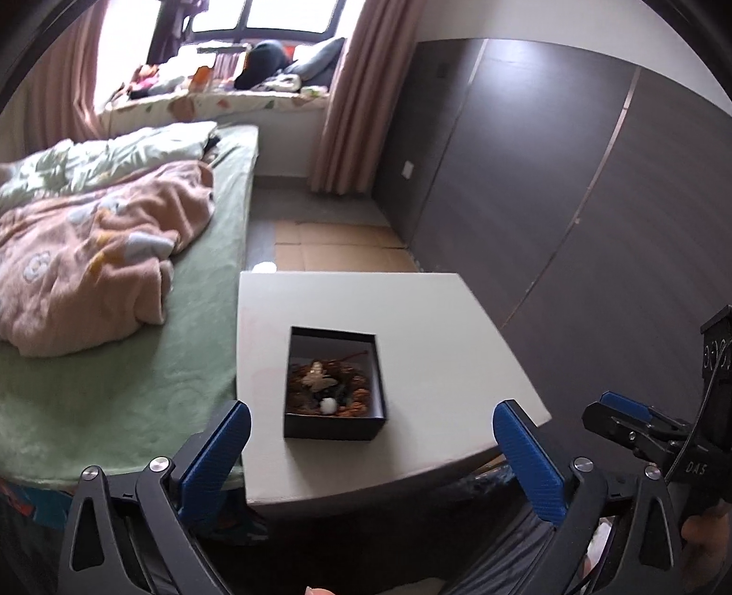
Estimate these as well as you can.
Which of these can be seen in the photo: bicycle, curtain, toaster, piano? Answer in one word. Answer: Curtain
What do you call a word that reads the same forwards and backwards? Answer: A palindrome
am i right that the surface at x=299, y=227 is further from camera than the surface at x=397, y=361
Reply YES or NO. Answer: YES
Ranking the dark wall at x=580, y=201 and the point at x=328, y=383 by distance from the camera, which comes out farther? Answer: The dark wall
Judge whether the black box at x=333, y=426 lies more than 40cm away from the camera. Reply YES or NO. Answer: NO
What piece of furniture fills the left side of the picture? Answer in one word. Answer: Bed
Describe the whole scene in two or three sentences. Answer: A pale table stands in a bedroom, with an open black box of small brown and white items on it. A bed with a green sheet and a pinkish blanket is on the left, and a dark panelled wall is on the right. At the back, a cluttered window ledge sits between pink curtains, and gripper jaws with blue pads show in the foreground.
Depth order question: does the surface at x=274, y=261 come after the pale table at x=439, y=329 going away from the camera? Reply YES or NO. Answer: YES
